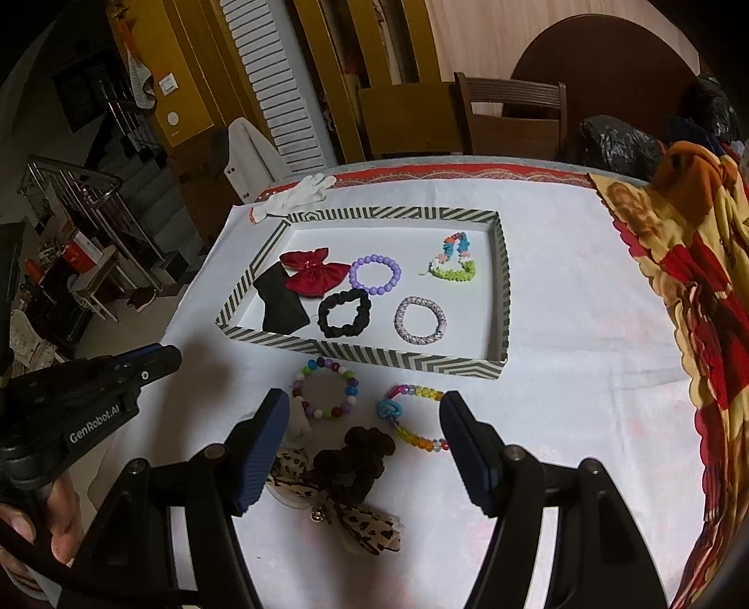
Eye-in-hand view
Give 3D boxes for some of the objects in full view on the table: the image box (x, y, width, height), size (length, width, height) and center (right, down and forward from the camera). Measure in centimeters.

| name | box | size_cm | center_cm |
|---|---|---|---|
| striped box tray | [215, 207, 295, 172] | [41.2, 25.9, 3.4] | [-4.6, -4.7, 35.9] |

